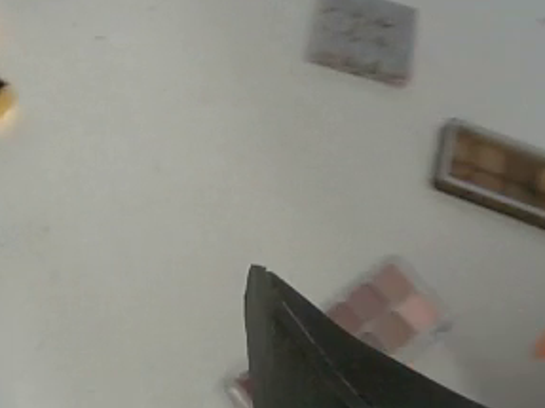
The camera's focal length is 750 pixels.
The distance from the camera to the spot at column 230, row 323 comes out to 414 millimetres.
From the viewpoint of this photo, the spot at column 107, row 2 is 496 millimetres away.
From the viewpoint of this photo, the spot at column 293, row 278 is 437 millimetres away.
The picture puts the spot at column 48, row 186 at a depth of 422 millimetres.
